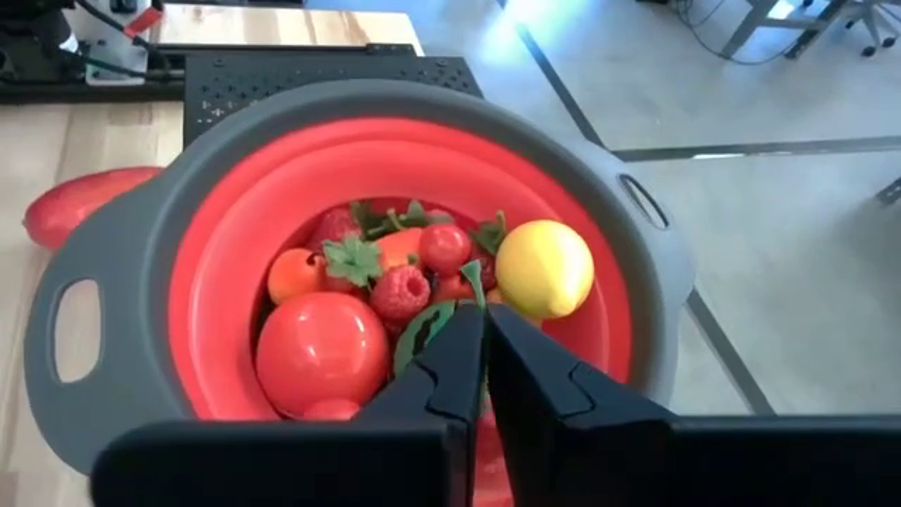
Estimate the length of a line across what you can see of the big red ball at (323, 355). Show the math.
Physical size ≈ 5.3 cm
Endpoints: (256, 355), (389, 355)
Apparent size = 389 − 256 = 133 px
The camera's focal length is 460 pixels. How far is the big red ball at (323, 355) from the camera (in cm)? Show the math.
Depth = focal length × physical size ÷ apparent size = 460 × 5.3 ÷ 133 = 18.3 cm
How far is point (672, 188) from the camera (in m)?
1.865
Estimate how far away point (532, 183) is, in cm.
23.4
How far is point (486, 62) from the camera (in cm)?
210.5
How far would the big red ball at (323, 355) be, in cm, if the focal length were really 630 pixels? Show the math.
Depth = focal length × physical size ÷ apparent size = 630 × 5.3 ÷ 133 = 25.1 cm
